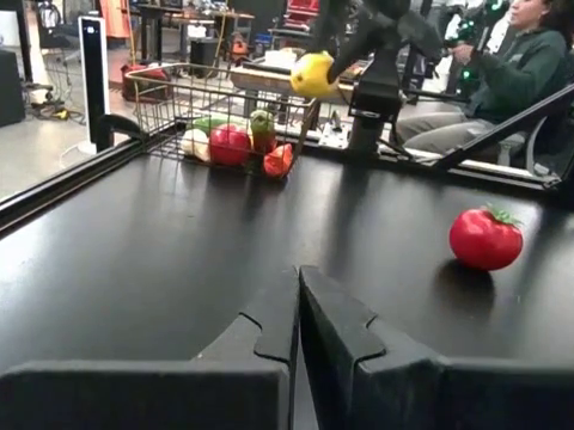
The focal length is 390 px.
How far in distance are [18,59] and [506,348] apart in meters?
4.330

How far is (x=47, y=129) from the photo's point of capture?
10.501ft

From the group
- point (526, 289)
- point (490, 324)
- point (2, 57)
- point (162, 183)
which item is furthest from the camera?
point (2, 57)

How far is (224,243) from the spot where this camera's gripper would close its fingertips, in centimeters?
32.4

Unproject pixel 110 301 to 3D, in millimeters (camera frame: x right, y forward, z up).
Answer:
(-150, 319, -74)

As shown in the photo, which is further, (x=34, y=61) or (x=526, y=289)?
(x=34, y=61)

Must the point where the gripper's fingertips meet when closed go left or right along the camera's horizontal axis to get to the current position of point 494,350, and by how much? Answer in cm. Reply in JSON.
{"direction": "right", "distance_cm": 17.2}

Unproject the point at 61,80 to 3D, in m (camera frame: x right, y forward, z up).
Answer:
(-2.510, 4.161, 1.498)

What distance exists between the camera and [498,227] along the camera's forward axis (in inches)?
16.42

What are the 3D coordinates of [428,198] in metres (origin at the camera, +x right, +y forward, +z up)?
(0.222, 0.622, 0.025)

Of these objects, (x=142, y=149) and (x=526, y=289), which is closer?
(x=526, y=289)

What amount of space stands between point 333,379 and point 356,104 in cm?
67.1

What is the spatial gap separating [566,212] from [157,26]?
372.4cm

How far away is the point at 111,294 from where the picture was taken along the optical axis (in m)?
0.327

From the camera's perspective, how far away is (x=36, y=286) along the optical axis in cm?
32.2

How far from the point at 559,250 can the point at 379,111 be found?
0.345 m

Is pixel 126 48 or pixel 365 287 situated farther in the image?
pixel 126 48

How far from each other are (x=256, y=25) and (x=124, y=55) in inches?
56.52

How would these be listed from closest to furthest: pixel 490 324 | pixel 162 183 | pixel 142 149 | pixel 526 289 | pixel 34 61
1. pixel 490 324
2. pixel 526 289
3. pixel 162 183
4. pixel 142 149
5. pixel 34 61

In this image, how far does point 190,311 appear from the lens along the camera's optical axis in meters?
0.323

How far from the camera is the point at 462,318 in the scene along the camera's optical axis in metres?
0.366

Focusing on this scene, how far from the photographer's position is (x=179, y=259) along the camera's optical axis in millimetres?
386

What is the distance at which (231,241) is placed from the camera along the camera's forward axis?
1.409 ft

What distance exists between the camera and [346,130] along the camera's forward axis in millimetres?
826

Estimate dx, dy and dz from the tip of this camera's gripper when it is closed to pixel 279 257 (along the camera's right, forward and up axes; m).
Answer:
(-0.013, 0.306, -0.025)

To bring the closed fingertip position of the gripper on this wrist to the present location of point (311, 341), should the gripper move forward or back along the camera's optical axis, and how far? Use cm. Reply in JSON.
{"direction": "back", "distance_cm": 2.5}

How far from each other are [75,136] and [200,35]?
1.477m
